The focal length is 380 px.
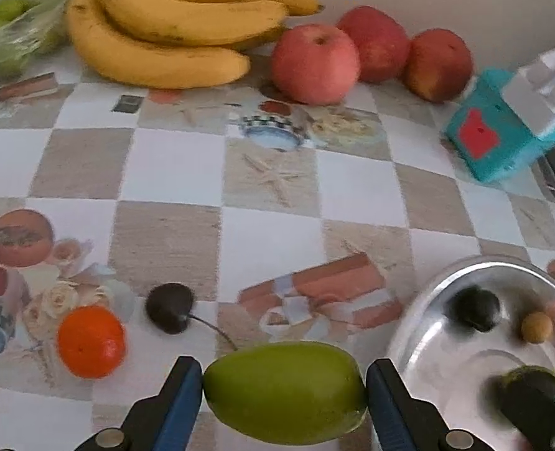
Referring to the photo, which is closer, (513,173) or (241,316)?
(241,316)

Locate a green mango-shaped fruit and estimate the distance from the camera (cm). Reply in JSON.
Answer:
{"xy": [284, 392], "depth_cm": 10.9}

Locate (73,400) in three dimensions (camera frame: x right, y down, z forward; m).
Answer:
(-0.108, 0.089, 0.164)

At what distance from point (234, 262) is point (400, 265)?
112 millimetres

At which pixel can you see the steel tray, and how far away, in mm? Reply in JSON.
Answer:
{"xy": [404, 330], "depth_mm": 191}

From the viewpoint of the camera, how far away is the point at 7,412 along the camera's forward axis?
15.0 centimetres

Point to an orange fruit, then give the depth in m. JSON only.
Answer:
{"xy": [91, 342], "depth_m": 0.158}

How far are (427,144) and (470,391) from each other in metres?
0.215

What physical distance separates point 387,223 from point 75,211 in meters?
0.212

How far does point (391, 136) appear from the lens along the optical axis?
317mm

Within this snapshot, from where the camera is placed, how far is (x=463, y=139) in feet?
1.055

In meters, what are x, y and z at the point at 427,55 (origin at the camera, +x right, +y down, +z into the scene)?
(0.146, -0.171, 0.331)

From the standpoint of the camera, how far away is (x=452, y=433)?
0.073 m

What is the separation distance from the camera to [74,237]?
0.690 ft

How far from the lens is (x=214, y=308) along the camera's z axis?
20.8cm

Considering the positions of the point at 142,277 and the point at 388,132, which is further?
the point at 388,132

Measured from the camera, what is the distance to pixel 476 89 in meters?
0.291

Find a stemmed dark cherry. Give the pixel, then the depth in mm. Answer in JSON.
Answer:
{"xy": [168, 308], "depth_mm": 186}

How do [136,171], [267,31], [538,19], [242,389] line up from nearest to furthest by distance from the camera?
1. [242,389]
2. [136,171]
3. [267,31]
4. [538,19]

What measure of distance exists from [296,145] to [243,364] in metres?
0.199

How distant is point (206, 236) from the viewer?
0.751 feet
